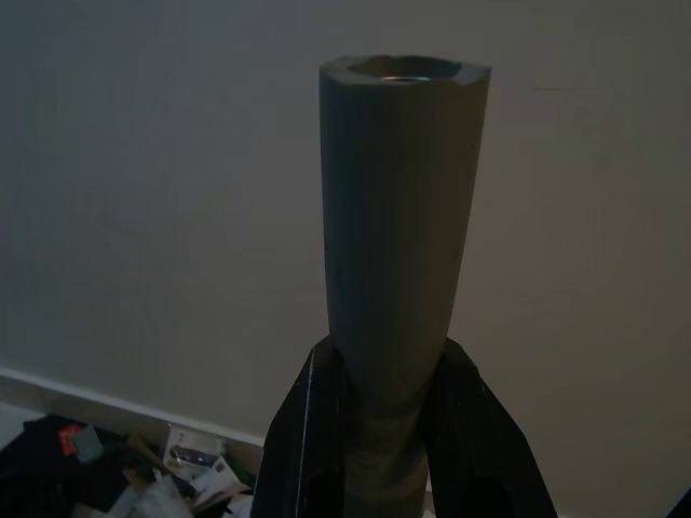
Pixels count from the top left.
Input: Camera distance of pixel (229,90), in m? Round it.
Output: 0.53 metres
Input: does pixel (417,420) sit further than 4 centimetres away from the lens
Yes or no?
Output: Yes
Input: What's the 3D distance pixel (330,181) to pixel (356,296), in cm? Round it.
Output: 2 centimetres
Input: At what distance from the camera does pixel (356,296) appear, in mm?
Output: 72 millimetres
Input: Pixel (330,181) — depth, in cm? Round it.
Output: 7 centimetres
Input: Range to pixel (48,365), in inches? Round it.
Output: 33 inches
